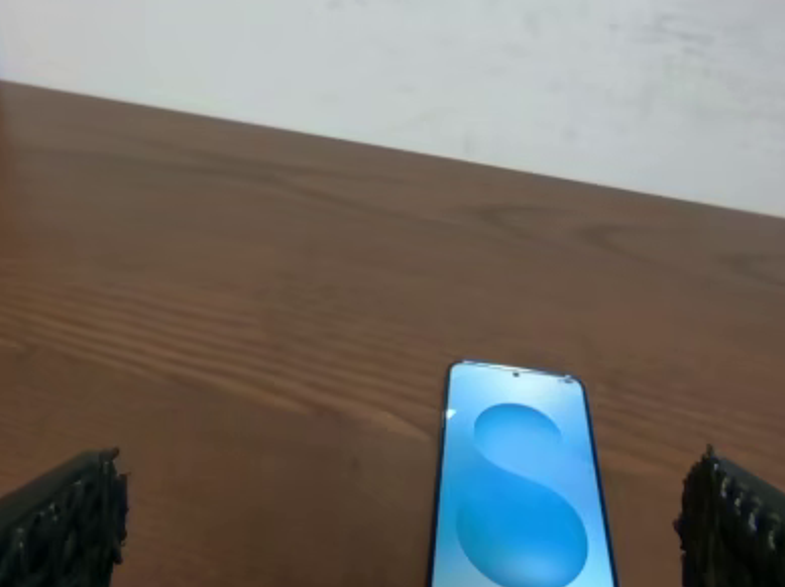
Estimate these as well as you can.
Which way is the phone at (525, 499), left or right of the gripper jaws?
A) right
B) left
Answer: A) right
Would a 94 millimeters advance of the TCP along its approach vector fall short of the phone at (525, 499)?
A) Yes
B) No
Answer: A) Yes
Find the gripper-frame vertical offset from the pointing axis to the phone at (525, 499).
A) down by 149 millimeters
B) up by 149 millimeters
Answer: A) down by 149 millimeters
